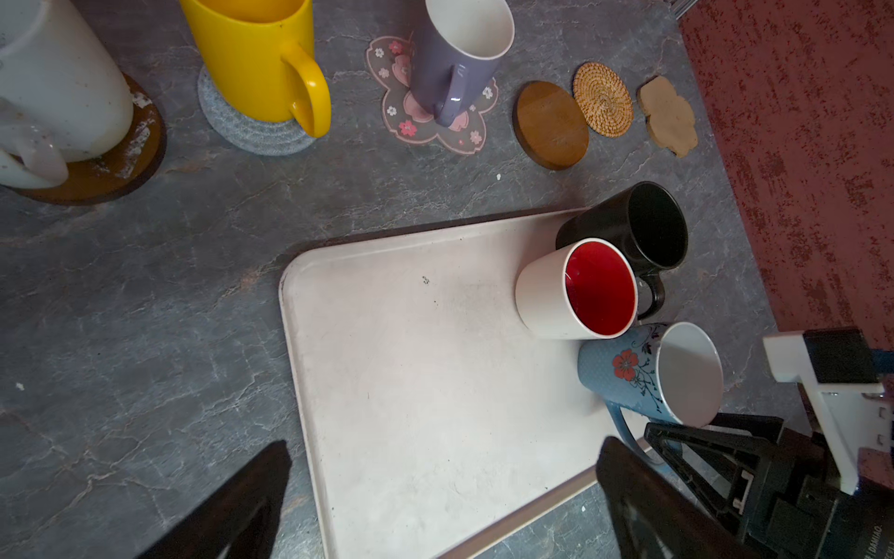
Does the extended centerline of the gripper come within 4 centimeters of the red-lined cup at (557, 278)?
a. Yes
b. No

b. No

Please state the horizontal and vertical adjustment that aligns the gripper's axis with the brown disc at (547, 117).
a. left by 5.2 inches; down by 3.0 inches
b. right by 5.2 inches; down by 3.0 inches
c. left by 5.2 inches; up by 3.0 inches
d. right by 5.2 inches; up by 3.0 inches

d. right by 5.2 inches; up by 3.0 inches

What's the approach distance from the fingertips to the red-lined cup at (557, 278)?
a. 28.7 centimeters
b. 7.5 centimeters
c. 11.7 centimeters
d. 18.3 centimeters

d. 18.3 centimeters

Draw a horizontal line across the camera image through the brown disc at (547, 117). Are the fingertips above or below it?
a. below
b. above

a. below

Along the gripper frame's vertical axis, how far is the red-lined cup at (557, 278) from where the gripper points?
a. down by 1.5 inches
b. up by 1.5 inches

a. down by 1.5 inches

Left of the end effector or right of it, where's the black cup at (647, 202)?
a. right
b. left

a. right

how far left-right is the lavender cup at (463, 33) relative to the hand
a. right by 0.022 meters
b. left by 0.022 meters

a. right by 0.022 meters

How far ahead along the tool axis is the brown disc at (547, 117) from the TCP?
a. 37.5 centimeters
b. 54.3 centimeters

a. 37.5 centimeters

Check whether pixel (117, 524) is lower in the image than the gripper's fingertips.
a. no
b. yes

b. yes

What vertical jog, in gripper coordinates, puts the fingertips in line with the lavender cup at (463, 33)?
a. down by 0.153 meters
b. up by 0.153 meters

b. up by 0.153 meters

